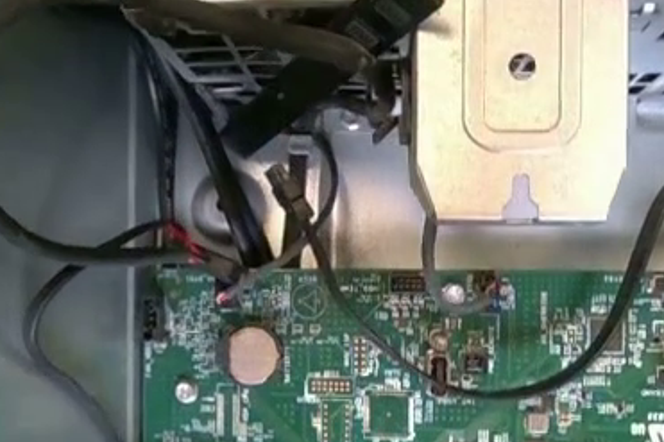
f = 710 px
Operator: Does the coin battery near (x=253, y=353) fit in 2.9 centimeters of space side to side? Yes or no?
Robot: yes
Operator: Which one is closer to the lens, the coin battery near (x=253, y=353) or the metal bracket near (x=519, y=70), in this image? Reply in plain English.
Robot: Looking at the coin battery near (x=253, y=353) and the metal bracket near (x=519, y=70), the camera sits closer to the metal bracket.
